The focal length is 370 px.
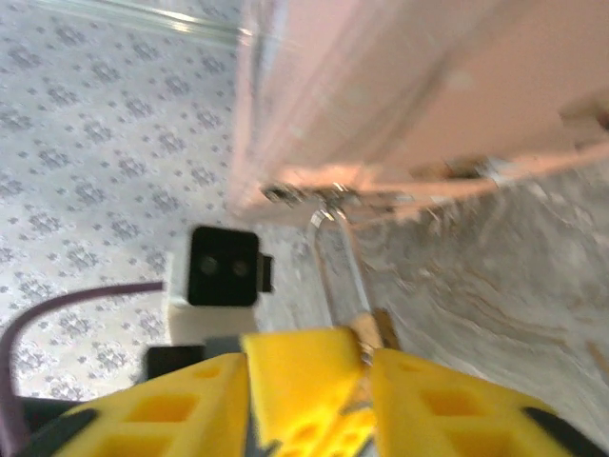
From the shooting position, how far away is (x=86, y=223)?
66.3 cm

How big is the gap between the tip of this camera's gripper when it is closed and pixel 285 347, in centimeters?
2.5

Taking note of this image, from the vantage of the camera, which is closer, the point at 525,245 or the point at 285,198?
the point at 525,245

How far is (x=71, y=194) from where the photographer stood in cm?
66.0

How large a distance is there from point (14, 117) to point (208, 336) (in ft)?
2.307

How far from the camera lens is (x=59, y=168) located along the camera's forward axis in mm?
659

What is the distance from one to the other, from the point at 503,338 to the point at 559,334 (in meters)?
0.021

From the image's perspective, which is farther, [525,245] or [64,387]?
[64,387]

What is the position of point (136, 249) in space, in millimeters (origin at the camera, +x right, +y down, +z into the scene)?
(-313, 39, 684)

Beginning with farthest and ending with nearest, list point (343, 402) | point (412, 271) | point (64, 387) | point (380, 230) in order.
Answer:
point (64, 387), point (380, 230), point (412, 271), point (343, 402)

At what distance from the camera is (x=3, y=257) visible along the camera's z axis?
621 mm

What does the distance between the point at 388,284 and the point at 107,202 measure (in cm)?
62.9

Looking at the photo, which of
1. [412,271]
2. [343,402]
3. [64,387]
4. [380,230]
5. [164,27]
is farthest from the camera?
[164,27]

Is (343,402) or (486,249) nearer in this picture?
(343,402)

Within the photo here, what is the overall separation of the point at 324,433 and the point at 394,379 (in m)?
0.060

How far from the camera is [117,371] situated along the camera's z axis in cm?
65.6

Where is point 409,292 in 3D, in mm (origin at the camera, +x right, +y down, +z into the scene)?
(52, 32, 186)

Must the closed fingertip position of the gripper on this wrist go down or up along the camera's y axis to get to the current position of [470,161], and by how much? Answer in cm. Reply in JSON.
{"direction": "up", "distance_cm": 5.7}

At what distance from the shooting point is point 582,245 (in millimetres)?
105

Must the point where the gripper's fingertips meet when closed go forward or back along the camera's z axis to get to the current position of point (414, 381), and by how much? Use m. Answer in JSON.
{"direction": "back", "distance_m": 0.020}

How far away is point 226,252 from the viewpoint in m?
0.192

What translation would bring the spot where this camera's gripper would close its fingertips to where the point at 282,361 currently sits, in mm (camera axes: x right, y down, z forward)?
(-8, 5, 21)

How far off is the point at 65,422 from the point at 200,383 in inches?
0.91

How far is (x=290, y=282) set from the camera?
40.0 centimetres

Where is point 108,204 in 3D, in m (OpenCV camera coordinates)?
(-0.362, -0.045, 0.677)

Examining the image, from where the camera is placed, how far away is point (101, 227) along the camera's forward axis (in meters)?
0.670

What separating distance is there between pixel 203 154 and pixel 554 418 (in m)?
0.740
